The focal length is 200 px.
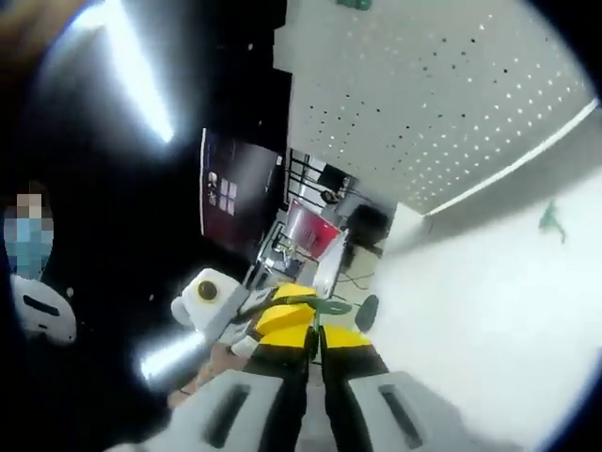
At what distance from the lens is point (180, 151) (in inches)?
78.30

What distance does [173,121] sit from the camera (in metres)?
1.598

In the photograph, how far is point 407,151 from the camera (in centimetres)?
29.5

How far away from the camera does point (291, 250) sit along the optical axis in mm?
4989

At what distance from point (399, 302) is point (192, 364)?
4222 mm

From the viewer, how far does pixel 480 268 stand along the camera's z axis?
0.695 ft

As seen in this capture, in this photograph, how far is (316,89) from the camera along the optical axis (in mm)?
258

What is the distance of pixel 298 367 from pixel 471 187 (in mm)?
394

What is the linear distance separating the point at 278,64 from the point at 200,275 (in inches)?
133.29

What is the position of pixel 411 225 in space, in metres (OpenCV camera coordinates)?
(0.272, -0.016, 0.502)

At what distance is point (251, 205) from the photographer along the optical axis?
75.2 centimetres

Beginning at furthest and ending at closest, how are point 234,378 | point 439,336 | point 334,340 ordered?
point 439,336, point 334,340, point 234,378

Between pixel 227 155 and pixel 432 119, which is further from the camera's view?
pixel 227 155

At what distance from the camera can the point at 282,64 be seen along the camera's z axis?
2.250 m

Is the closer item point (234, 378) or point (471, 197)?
point (234, 378)

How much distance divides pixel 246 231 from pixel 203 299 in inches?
27.21

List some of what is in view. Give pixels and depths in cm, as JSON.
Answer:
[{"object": "green hook", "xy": [316, 304], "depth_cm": 12.3}, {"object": "white bench", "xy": [470, 301], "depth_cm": 20.3}]

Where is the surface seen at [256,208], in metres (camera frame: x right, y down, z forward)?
(-0.221, -0.089, 0.756)
